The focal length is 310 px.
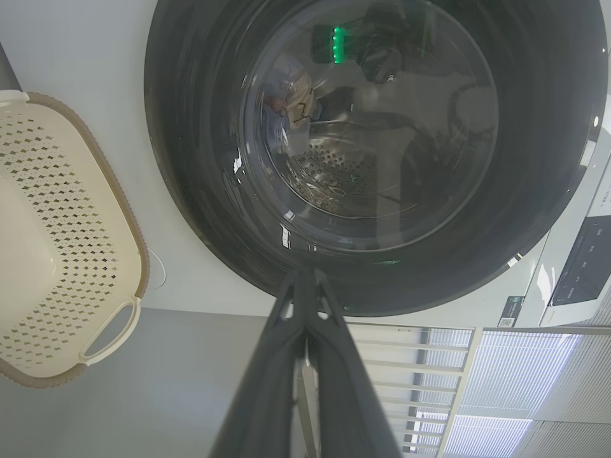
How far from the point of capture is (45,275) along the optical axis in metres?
0.45

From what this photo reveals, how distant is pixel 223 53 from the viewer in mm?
314

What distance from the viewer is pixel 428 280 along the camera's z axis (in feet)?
1.26

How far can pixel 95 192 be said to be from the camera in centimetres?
41.1

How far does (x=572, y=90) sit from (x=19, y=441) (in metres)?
0.76

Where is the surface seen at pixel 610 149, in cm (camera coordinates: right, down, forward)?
(31.2, -8.2, 29.5)

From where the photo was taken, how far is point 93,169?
39.2cm

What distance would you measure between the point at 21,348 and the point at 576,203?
671mm

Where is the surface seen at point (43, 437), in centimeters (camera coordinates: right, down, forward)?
(-38.0, 30.4, 44.4)

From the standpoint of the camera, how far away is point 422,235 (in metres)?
0.39

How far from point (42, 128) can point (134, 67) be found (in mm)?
125

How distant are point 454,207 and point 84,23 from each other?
0.48 meters

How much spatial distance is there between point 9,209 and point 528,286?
0.70m

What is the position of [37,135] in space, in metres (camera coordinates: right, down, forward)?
(-0.312, -0.109, 0.355)

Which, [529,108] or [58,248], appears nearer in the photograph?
[529,108]

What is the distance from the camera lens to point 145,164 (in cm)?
41.6

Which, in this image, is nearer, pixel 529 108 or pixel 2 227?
pixel 529 108

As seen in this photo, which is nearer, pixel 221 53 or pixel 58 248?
pixel 221 53

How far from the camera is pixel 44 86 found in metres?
0.38

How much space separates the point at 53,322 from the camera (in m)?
0.41

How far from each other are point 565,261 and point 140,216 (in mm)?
580
